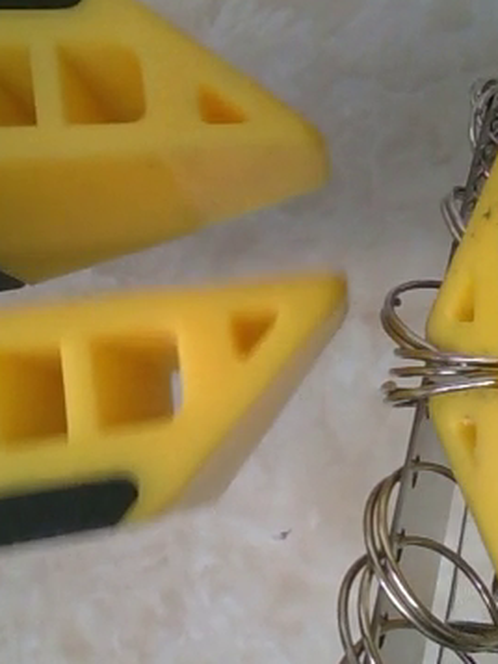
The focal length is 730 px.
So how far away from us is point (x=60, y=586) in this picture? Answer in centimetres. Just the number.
37.3
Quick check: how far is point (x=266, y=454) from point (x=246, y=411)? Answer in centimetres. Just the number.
25.3
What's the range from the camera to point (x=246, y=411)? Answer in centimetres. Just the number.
8.2
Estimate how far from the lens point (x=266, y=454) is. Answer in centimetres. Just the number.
33.1
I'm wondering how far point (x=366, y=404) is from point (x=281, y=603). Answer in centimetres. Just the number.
9.1
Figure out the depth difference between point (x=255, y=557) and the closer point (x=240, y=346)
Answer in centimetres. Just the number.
23.3
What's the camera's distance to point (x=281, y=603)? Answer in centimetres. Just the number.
30.5
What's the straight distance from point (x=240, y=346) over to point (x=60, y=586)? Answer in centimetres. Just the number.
33.2
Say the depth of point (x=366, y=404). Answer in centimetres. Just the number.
31.3
